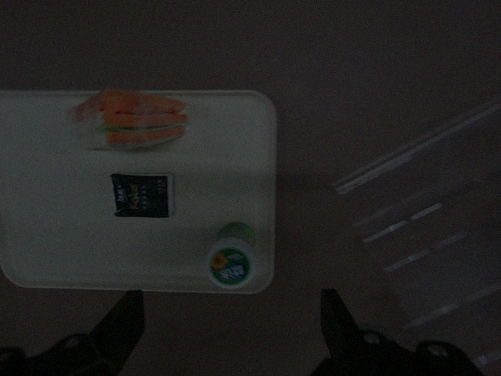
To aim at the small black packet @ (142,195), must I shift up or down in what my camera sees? up
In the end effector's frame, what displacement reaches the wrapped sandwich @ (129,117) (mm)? left: 115 mm, up: 104 mm, forward: 158 mm
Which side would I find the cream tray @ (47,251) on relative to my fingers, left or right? left
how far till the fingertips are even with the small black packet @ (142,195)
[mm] 218 mm
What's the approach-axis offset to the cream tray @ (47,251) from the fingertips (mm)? 259 mm
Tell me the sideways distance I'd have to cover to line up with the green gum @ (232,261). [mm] left: 14 mm
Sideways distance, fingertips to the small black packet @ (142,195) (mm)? left: 128 mm
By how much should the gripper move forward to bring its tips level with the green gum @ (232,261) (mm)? 165 mm
